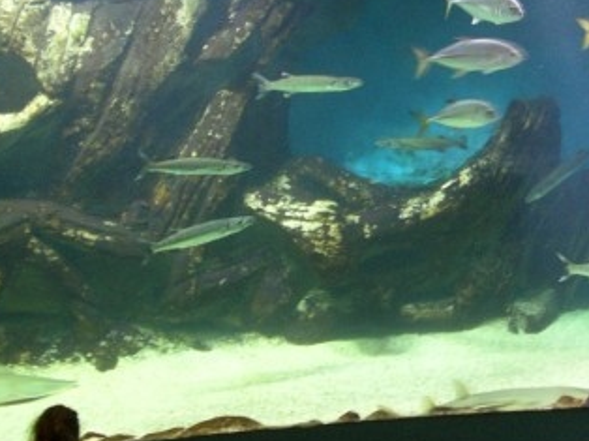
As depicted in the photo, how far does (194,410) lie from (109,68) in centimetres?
445

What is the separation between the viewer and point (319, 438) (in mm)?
3774

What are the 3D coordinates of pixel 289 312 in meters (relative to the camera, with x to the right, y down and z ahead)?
(-0.04, 1.04, 8.78)

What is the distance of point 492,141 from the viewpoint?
8921 millimetres

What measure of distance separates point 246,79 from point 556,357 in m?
4.79

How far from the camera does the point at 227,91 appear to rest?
9324 millimetres

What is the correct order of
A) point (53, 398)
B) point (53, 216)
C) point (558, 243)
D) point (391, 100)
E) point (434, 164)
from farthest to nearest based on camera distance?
point (391, 100) > point (434, 164) > point (558, 243) > point (53, 216) > point (53, 398)

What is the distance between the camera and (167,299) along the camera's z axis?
28.7 ft

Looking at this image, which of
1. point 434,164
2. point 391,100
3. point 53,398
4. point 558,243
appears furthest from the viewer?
point 391,100

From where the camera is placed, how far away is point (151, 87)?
9.05m

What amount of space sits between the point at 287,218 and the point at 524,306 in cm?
313

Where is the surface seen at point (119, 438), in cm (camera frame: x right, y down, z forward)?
(-86, 108, 396)

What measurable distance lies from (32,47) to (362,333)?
501 cm

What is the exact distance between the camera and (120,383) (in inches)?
302

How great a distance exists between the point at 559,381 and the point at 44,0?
23.5 ft

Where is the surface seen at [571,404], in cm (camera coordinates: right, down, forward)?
(153, 102, 413)

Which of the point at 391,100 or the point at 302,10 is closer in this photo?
the point at 302,10

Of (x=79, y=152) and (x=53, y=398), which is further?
(x=79, y=152)

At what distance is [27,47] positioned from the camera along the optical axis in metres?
9.10

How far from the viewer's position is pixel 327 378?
7207 millimetres

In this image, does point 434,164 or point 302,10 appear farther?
point 434,164

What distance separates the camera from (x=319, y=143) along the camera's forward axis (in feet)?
77.1

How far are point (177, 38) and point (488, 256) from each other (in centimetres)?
449
